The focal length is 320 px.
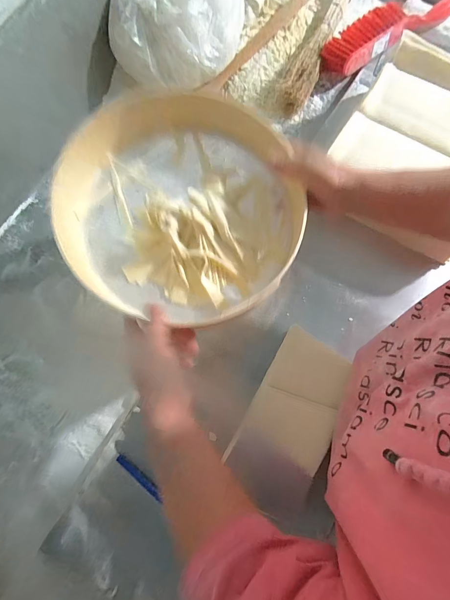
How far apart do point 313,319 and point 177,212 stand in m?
0.271

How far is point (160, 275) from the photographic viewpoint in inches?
17.53

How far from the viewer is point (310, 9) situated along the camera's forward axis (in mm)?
729

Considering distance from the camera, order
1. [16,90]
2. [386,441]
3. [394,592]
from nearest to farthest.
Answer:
[394,592]
[386,441]
[16,90]

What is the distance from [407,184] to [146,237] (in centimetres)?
32.6

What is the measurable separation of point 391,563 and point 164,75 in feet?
2.478

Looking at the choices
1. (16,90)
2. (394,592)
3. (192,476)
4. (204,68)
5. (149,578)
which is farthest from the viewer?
(204,68)

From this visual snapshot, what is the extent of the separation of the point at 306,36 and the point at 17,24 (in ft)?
1.715

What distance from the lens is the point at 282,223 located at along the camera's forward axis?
18.02 inches

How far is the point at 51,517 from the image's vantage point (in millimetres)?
486

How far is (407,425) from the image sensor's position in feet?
0.716

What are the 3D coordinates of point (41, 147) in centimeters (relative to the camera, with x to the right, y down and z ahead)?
(-34.0, -28.1, 65.3)

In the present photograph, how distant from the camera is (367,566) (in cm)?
17.0

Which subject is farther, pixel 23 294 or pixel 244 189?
pixel 23 294

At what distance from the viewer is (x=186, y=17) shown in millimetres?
584

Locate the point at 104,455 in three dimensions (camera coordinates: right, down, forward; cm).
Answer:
(-18.6, 24.5, 50.2)

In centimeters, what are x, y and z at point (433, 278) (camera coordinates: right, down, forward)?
(35.3, -3.3, 52.3)

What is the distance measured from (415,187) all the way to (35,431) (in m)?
0.652

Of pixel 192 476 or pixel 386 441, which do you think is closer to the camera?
pixel 386 441

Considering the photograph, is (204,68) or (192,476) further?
(204,68)

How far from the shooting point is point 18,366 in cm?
57.6

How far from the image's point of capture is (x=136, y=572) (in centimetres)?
42.9

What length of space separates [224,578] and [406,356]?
0.796 feet
